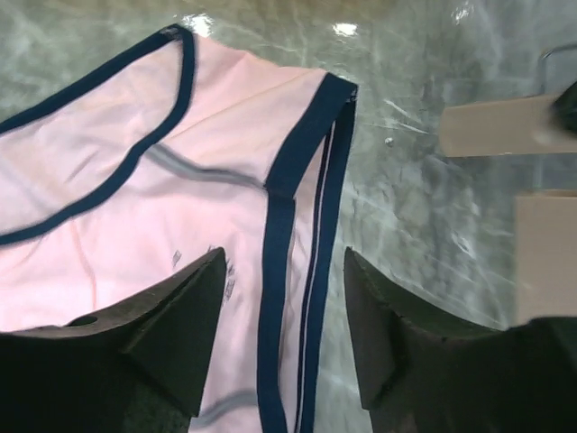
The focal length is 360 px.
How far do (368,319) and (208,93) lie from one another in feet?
0.474

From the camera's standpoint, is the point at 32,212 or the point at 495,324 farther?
the point at 495,324

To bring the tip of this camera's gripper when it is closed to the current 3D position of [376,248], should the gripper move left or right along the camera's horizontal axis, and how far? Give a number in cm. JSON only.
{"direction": "right", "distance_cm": 5.3}

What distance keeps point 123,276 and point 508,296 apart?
0.748ft

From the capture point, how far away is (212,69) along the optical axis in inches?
7.34

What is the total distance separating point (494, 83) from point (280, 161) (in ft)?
0.452

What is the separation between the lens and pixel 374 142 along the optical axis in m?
0.202

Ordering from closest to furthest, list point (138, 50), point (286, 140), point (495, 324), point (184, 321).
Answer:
point (184, 321), point (286, 140), point (138, 50), point (495, 324)

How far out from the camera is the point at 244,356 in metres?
0.206

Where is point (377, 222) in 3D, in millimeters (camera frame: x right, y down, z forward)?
(48, 5, 207)

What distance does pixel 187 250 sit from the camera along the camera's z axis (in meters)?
0.199

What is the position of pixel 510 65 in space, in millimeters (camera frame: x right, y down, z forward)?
(124, -86, 202)

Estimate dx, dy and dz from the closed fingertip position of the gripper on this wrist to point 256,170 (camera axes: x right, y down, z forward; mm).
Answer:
(-13, -40, 20)

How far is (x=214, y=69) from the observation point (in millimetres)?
187

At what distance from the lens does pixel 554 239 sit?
134 mm

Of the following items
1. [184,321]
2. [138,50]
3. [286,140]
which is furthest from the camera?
[138,50]

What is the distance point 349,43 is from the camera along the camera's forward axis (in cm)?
19.6

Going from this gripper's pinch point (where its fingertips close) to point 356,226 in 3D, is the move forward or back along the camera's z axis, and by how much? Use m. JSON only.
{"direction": "forward", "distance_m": 0.057}

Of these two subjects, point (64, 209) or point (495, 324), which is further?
point (495, 324)

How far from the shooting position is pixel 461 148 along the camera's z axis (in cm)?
14.0

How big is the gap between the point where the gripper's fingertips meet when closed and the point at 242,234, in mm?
57

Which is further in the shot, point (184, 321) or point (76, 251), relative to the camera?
point (76, 251)

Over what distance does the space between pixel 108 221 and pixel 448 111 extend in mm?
178

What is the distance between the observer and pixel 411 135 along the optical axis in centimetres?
20.3

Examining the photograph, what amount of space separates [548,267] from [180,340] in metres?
0.138

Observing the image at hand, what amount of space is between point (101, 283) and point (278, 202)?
110mm

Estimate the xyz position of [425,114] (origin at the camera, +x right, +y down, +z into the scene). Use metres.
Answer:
(0.075, -0.057, 0.202)
